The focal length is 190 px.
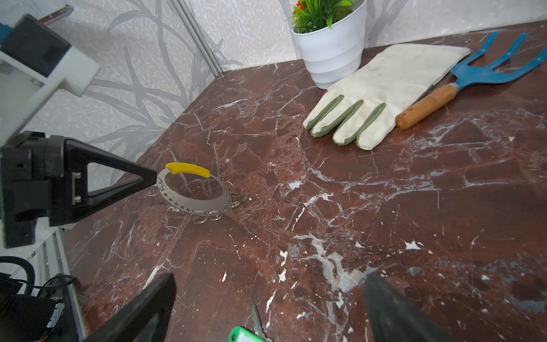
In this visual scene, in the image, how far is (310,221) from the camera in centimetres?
25.7

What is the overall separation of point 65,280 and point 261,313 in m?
0.443

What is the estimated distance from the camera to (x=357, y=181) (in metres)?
0.263

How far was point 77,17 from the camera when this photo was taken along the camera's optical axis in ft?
1.664

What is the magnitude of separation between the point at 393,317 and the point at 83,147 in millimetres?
239

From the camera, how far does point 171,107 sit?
727mm

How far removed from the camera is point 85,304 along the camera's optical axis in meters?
0.336

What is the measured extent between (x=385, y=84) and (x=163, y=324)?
405mm

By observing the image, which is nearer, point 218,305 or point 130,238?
point 218,305

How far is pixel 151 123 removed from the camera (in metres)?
0.687

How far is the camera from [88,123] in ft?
1.846

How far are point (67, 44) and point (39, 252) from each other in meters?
0.648

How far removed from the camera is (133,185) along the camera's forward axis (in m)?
0.208

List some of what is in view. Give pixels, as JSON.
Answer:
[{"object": "keyring", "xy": [192, 204]}, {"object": "keys", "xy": [246, 334]}]

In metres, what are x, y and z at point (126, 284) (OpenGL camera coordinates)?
(-0.238, -0.177, -0.326)

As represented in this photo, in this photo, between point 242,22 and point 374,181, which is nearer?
point 374,181

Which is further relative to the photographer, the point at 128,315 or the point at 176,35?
the point at 176,35

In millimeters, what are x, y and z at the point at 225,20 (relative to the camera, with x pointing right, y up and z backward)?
(-136, 472, -638)
